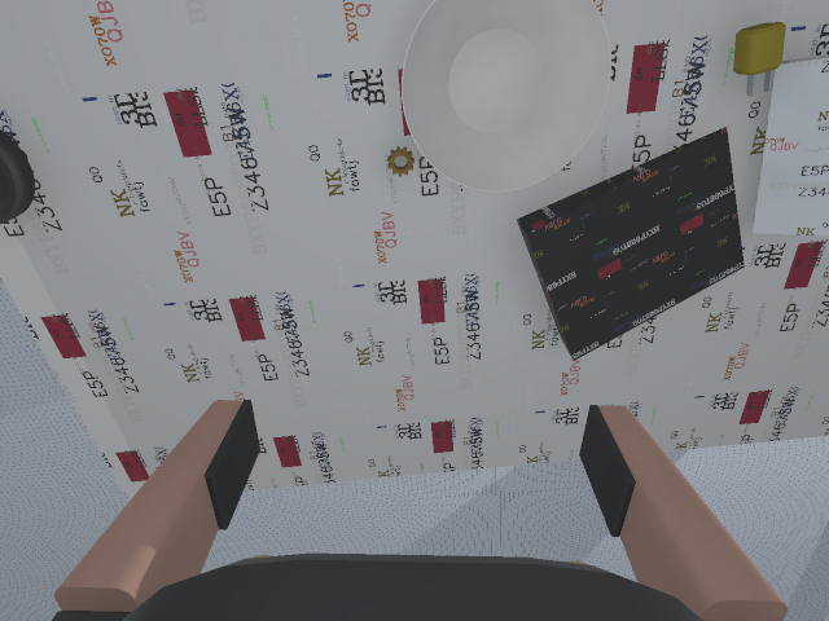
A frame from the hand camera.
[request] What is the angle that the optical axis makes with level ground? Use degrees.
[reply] 60 degrees.
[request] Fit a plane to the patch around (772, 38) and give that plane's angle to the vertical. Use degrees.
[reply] 90 degrees.
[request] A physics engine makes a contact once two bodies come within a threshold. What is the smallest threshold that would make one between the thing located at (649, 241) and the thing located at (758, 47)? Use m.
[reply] 0.028 metres.
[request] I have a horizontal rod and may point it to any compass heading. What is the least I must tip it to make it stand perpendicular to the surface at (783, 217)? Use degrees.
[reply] 52 degrees.
